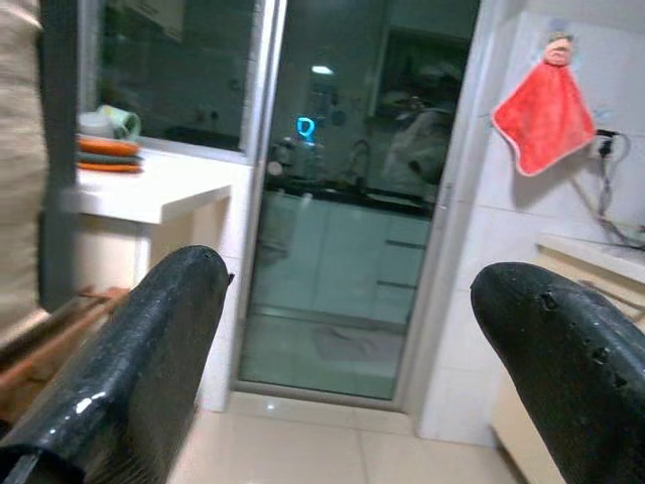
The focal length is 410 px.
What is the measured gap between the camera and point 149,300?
68mm

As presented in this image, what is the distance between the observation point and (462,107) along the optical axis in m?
1.091

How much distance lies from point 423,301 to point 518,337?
1.191 metres

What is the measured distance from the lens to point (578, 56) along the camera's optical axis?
935 mm

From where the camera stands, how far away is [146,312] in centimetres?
6.6

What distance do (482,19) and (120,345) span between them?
122.1 cm

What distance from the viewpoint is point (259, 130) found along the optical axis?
113.0 centimetres

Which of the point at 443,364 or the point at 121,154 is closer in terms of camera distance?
the point at 121,154

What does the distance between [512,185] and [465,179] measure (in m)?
0.123

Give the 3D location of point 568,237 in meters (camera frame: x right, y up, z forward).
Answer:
(0.625, 0.001, 1.017)

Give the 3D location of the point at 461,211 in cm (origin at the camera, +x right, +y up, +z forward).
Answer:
(38.1, 7.3, 110.3)

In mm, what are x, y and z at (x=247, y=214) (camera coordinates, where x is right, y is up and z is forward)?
(-208, 67, 1142)

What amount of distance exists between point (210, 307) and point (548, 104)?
3.493 feet

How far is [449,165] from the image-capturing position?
3.703 ft

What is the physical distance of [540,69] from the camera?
3.095ft

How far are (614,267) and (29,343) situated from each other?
101.0cm

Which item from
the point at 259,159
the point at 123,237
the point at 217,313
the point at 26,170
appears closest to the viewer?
the point at 217,313

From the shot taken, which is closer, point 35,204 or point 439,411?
point 35,204

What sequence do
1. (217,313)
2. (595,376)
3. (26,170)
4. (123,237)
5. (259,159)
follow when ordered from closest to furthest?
(595,376) → (217,313) → (26,170) → (123,237) → (259,159)

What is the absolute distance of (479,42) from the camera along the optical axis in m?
1.051

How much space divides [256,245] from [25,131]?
90.5cm

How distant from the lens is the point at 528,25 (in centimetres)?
95.0

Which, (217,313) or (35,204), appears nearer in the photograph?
(217,313)
